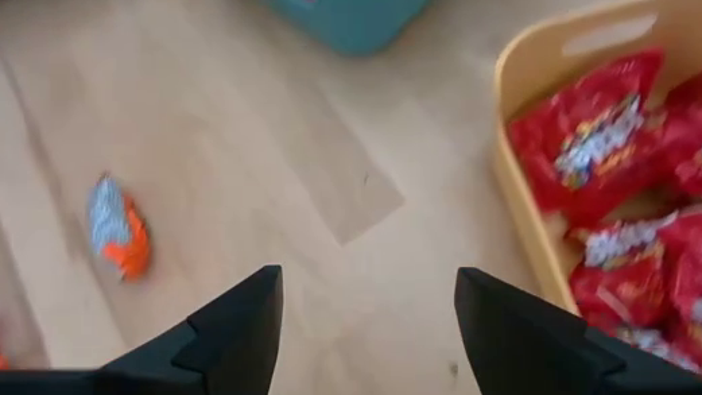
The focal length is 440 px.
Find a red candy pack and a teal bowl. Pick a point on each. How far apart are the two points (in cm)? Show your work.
Red candy pack: at (617, 281), depth ≈ 22.0 cm
Teal bowl: at (357, 14), depth ≈ 25.5 cm
Offset in the image plane ≈ 20.0 cm
Depth offset = 25.5 − 22.0 = 3.5 cm
Distance = √(offset in the image plane² + depth offset²) = √(20.0² + 3.5²) = 20.3 cm
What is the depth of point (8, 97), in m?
0.334
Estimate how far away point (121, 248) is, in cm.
26.3
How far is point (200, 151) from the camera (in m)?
0.300
